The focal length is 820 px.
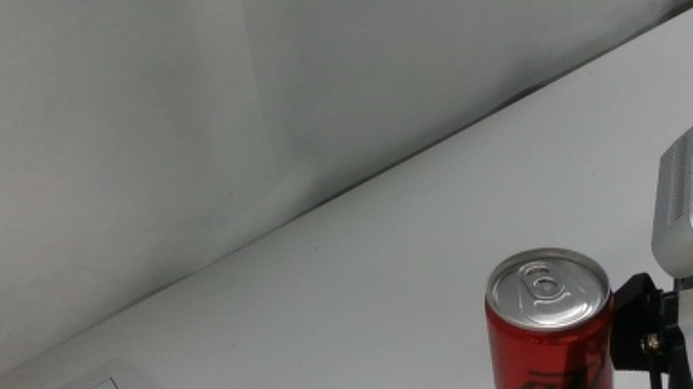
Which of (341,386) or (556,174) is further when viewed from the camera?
(556,174)

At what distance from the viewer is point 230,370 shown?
521 millimetres

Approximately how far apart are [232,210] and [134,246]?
3.07 inches

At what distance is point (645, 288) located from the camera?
1.176ft

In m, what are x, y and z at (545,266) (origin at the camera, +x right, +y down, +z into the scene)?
(0.084, 0.031, 0.344)

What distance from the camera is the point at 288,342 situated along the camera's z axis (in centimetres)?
52.8

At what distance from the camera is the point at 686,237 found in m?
0.283

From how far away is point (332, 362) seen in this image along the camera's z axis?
0.510 meters

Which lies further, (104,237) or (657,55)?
(657,55)

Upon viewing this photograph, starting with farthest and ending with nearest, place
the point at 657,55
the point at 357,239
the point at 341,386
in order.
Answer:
the point at 657,55 → the point at 357,239 → the point at 341,386

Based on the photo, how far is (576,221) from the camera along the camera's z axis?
1.842 ft

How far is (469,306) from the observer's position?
1.706ft

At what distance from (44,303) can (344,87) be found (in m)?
0.262

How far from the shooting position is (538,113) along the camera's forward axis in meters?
0.643

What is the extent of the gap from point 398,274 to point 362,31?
7.12 inches

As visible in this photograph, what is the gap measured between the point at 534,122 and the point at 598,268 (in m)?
0.314

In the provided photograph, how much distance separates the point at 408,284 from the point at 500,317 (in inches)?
8.45

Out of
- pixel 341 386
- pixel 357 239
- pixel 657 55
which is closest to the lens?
pixel 341 386

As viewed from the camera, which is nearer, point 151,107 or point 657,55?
point 151,107

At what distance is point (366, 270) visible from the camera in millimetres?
559

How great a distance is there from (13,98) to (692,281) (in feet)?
1.196

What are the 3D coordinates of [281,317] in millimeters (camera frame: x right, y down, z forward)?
(-44, 82, 544)

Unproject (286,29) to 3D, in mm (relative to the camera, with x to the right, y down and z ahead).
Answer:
(-40, -110, 556)
